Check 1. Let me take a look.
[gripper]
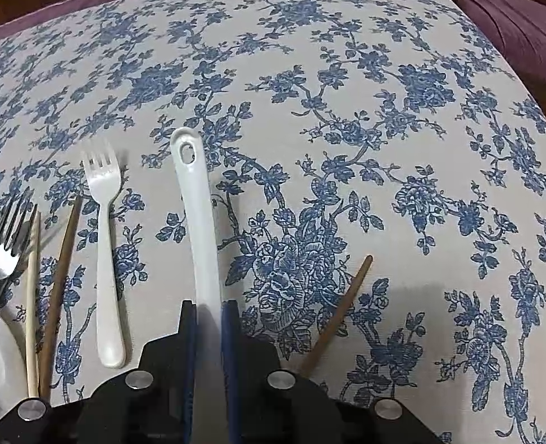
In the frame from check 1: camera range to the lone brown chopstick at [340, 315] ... 157 millimetres
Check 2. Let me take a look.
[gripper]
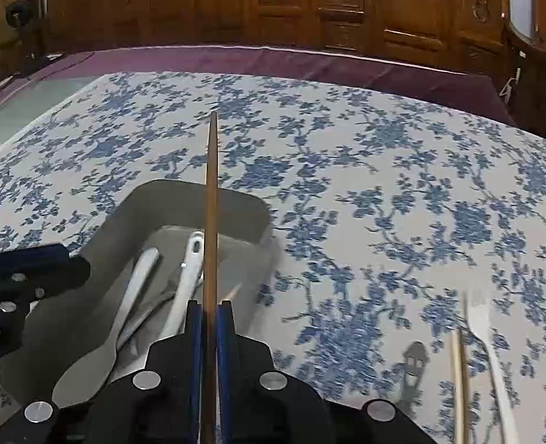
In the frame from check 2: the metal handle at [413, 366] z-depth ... 216 millimetres
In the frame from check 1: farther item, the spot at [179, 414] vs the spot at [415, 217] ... The spot at [415, 217]
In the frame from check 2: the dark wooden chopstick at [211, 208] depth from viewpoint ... 155 millimetres
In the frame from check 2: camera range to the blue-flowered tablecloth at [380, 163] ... 388 millimetres
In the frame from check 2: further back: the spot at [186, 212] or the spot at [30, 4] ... The spot at [30, 4]
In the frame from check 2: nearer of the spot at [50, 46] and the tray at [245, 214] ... The tray at [245, 214]
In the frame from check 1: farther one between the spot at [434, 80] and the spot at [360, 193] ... The spot at [434, 80]
